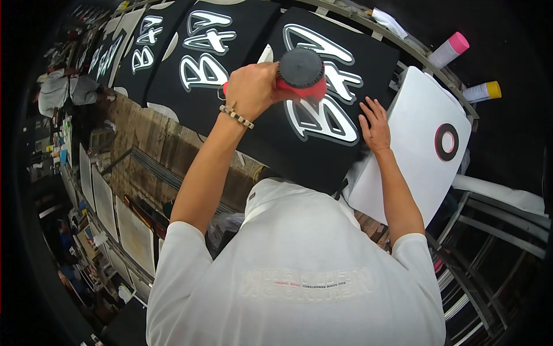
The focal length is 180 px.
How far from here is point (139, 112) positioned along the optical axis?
1359mm

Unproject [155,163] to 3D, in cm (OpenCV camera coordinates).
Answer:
(-136.5, -10.2, 147.8)

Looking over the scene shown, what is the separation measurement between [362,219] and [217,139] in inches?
55.90

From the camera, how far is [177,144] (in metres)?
1.432

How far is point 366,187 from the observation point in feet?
1.768

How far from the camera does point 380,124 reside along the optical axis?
44.0 centimetres

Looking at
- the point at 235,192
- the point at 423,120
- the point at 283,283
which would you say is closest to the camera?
the point at 283,283

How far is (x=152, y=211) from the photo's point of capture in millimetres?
1635

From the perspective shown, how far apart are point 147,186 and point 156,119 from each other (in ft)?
2.512

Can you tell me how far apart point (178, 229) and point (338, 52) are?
2.035ft

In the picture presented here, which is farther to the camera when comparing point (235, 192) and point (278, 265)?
point (235, 192)

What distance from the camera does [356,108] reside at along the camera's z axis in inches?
18.96

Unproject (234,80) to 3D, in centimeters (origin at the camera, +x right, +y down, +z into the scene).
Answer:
(-8.8, -15.7, 26.0)

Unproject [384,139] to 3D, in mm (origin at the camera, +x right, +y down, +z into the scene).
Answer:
(282, -97, 450)

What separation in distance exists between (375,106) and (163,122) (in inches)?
69.04

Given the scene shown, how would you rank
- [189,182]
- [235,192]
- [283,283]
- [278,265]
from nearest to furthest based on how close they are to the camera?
[283,283], [278,265], [189,182], [235,192]

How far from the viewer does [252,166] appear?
140.0 cm

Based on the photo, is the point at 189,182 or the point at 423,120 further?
the point at 423,120

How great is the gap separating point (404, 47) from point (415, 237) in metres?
0.611

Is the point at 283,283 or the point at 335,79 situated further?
the point at 335,79

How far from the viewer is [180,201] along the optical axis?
0.276 meters

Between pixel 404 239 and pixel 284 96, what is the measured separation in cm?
36.3

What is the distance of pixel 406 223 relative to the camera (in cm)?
30.8
